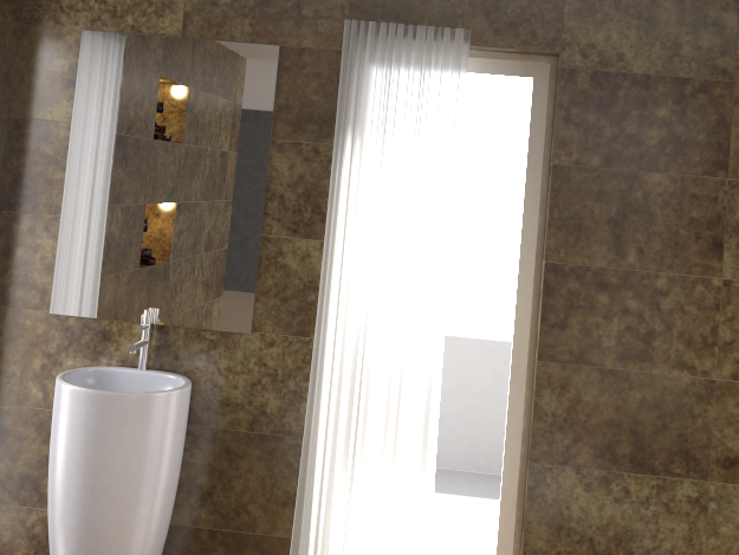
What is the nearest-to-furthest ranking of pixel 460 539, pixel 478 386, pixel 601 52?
1. pixel 601 52
2. pixel 460 539
3. pixel 478 386

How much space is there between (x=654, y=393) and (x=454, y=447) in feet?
9.23

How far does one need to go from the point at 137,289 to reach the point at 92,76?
0.82 meters

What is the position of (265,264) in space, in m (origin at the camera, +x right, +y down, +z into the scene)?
(-0.39, -0.05, 3.86)

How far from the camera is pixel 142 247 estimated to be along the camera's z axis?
389 centimetres

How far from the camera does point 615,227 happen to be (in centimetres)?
372

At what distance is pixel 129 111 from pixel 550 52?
160 centimetres

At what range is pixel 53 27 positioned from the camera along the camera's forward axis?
387cm

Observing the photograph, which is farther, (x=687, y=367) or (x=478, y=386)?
(x=478, y=386)

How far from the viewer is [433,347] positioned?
12.4 feet

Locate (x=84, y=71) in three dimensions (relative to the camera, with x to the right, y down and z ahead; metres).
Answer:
(-1.09, -0.78, 3.86)

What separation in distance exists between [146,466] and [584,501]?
5.03 feet

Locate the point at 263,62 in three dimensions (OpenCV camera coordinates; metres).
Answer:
(-0.40, -0.81, 3.79)

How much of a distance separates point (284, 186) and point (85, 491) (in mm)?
1221

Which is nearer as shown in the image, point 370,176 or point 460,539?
point 370,176

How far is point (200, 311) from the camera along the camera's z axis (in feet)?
12.8

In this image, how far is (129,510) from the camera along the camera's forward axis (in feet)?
11.7

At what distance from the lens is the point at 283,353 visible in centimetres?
388

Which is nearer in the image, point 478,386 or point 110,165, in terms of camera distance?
point 110,165

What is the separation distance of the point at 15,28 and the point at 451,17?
166cm

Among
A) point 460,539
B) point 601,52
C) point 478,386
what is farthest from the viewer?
point 478,386

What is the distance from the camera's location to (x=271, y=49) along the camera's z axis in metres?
3.78

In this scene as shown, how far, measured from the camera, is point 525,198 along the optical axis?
3.84m
